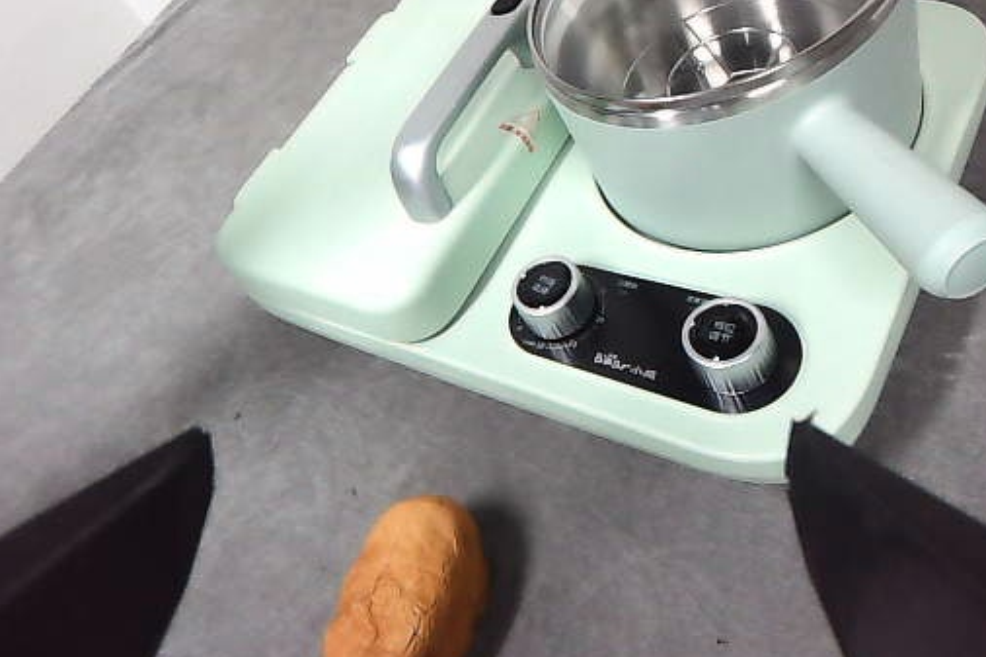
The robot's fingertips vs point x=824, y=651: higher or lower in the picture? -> Higher
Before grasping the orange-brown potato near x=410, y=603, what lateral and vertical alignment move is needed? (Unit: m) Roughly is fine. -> 0.04 left, 0.19 down
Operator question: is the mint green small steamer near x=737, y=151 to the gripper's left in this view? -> No
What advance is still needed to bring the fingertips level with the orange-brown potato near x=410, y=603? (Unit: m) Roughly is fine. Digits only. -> 0.17
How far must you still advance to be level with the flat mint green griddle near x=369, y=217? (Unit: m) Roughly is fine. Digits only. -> 0.32
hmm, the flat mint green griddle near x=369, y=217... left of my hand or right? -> left
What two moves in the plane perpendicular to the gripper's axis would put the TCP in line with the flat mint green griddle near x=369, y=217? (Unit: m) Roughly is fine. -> 0.07 left, 0.08 down
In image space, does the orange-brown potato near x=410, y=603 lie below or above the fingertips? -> Below
